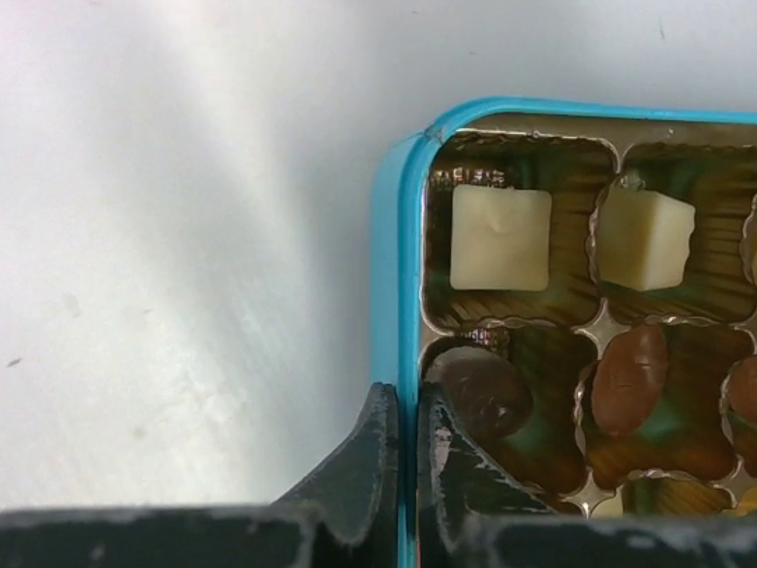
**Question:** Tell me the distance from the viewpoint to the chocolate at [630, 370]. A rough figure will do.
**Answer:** About 7 in from the camera.

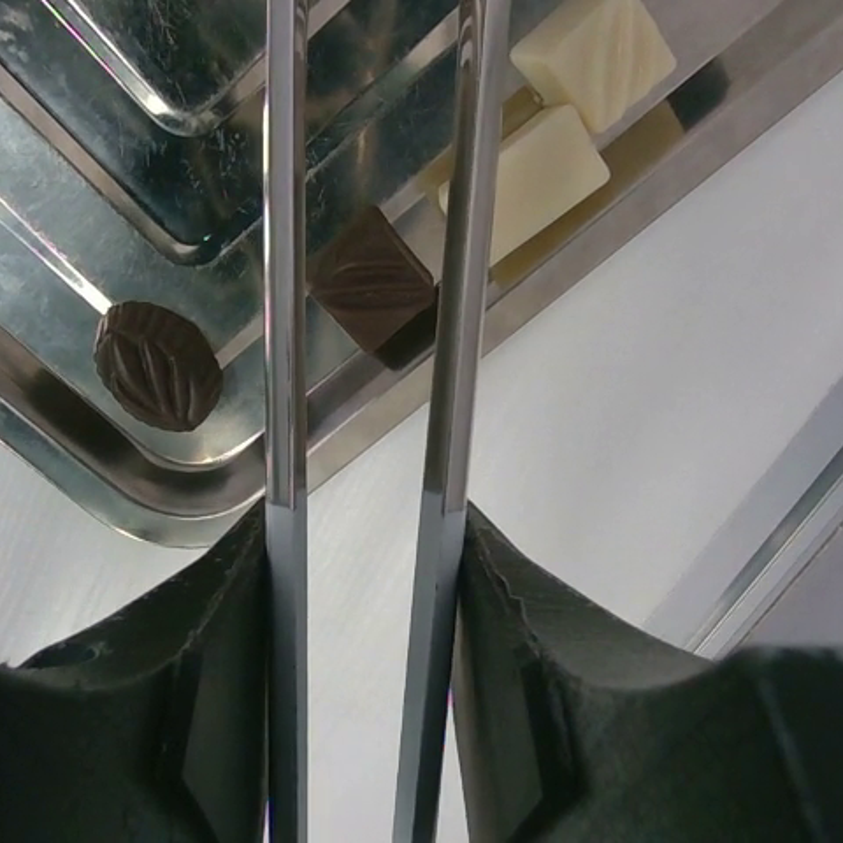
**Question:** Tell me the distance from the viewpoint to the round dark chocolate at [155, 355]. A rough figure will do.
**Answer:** About 7 in from the camera.

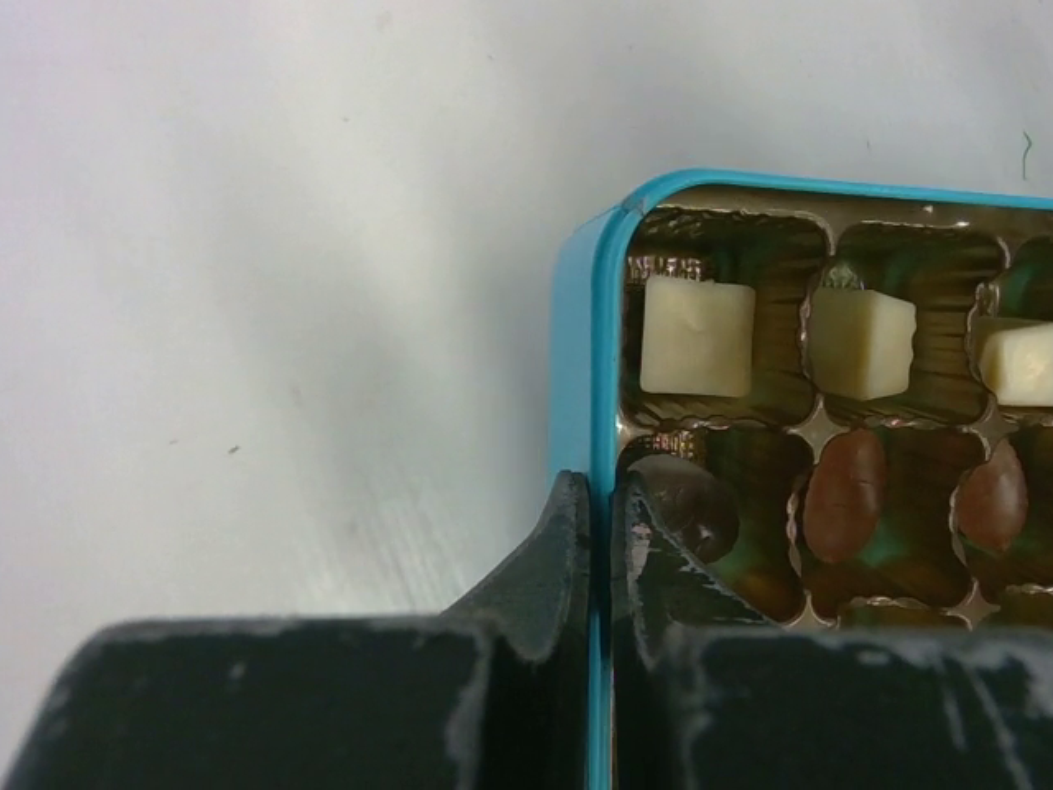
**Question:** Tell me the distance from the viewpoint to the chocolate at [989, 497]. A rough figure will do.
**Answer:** About 7 in from the camera.

